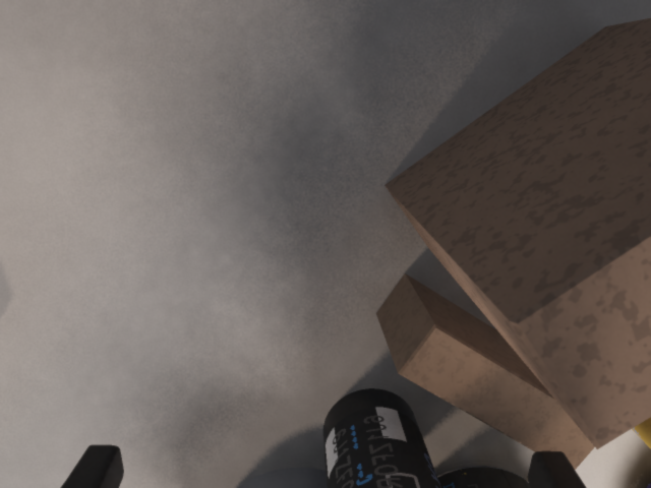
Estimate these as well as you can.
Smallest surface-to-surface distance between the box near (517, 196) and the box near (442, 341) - 1.4 cm
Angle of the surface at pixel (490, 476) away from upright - 0 deg
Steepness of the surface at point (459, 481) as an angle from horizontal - 90 deg
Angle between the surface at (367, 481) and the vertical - 0 deg
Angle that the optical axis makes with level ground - 74 deg
